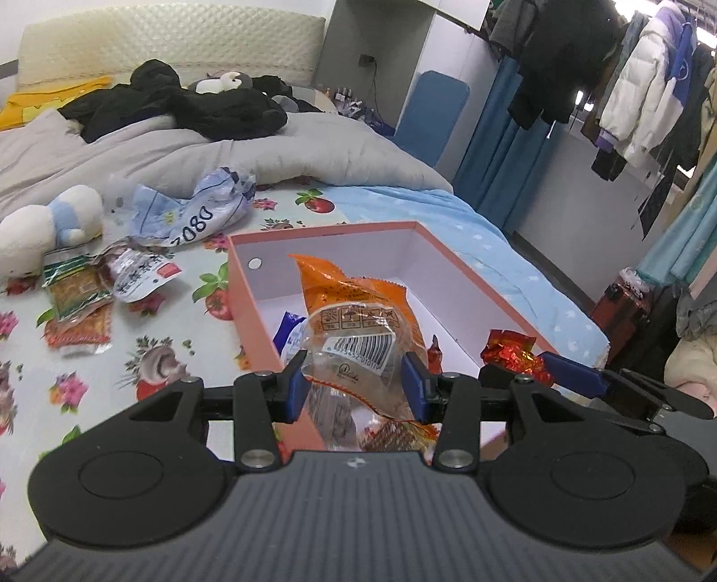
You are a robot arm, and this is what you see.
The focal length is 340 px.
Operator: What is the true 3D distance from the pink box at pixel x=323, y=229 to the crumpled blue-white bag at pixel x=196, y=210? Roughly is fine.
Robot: About 23cm
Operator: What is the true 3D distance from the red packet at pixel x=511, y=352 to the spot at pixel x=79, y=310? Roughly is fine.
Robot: About 50cm
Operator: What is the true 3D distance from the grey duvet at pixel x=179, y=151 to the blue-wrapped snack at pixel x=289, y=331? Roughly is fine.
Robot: About 48cm
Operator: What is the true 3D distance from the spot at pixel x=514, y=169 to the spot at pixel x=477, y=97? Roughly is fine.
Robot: About 57cm
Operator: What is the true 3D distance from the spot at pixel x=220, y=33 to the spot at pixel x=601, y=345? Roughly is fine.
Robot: About 210cm
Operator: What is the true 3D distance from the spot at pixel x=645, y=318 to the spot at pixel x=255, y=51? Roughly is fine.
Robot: About 244cm
